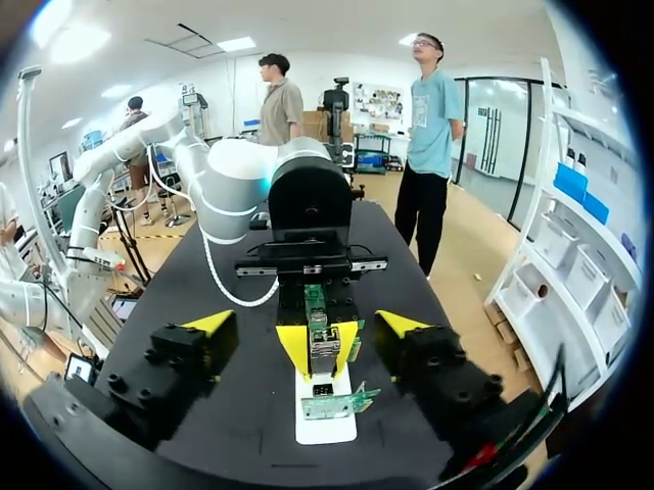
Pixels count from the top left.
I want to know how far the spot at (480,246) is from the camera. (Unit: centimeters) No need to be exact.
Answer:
The spot at (480,246) sits about 178 centimeters away.
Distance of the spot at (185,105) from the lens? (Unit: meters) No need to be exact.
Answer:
Its depth is about 2.90 meters.
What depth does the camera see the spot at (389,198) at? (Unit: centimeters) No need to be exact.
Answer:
Looks like 277 centimeters.
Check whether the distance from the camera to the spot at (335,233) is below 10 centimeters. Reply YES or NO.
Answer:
NO
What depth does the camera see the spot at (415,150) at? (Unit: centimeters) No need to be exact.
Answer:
Estimated at 101 centimeters.
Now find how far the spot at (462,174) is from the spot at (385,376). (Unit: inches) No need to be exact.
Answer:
179 inches or so.
